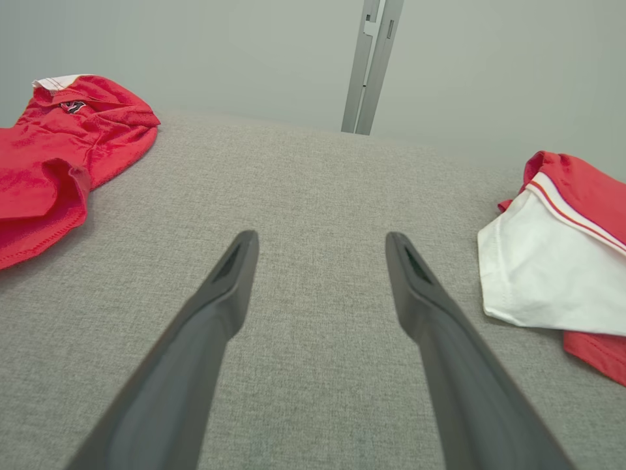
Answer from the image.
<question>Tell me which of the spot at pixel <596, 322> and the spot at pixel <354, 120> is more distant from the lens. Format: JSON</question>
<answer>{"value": "spot at pixel <354, 120>"}</answer>
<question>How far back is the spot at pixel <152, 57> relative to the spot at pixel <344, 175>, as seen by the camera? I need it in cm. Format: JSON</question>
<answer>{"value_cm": 35.0}</answer>
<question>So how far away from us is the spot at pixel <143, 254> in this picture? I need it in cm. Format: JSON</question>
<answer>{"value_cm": 22.3}</answer>
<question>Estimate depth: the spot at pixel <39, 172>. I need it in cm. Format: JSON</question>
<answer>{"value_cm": 22.9}</answer>
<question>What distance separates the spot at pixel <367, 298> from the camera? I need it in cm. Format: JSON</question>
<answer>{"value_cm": 21.9}</answer>
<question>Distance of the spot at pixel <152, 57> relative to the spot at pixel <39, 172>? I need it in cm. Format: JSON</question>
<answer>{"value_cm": 60.0}</answer>
